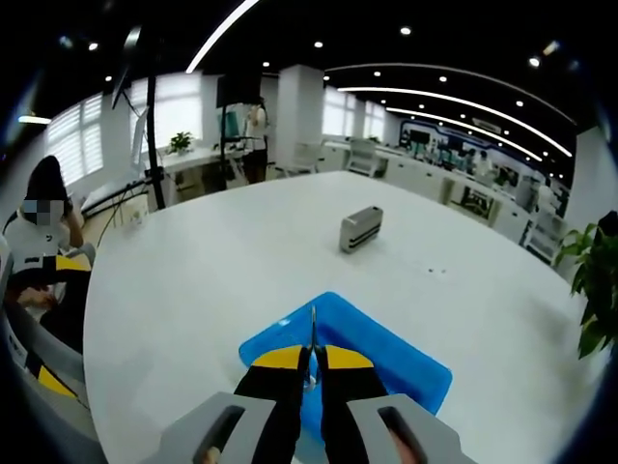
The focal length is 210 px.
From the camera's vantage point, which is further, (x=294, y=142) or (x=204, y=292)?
(x=294, y=142)

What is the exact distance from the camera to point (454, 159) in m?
3.775

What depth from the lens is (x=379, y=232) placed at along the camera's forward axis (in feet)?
1.536

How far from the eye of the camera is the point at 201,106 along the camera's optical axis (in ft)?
9.903

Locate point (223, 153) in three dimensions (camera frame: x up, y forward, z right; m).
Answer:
(0.836, 1.560, -0.779)

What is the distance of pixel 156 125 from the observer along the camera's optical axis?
2595 millimetres

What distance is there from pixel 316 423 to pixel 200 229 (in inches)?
17.49

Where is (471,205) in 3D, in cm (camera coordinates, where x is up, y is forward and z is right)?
(92.8, 342.5, 353.5)

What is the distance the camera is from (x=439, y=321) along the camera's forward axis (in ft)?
0.814

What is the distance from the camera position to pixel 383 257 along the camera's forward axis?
0.381 m

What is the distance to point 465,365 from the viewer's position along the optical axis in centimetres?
17.8

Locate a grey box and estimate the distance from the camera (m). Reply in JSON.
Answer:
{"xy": [360, 227], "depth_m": 0.367}

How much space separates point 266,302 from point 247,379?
212 mm

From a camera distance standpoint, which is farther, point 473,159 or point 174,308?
point 473,159

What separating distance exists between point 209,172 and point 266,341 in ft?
8.414

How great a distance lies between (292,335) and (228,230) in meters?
0.313

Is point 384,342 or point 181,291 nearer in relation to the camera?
point 384,342

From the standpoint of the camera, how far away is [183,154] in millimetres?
2176

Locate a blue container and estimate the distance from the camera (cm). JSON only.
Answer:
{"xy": [387, 352], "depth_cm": 18.0}
